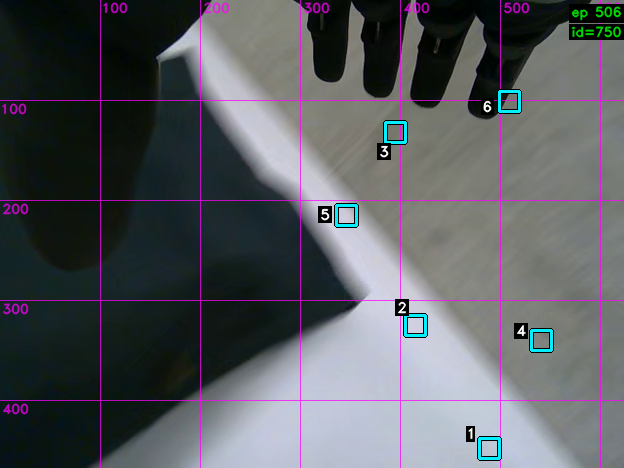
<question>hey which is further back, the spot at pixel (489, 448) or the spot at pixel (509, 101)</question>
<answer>the spot at pixel (509, 101)</answer>
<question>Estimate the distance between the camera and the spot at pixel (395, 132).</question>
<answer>0.625 metres</answer>
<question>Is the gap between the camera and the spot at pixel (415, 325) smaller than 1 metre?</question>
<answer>yes</answer>
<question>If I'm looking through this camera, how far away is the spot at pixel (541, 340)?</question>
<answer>0.551 metres</answer>
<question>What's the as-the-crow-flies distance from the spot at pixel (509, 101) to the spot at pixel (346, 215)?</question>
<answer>0.286 metres</answer>
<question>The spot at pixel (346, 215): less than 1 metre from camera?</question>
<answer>yes</answer>
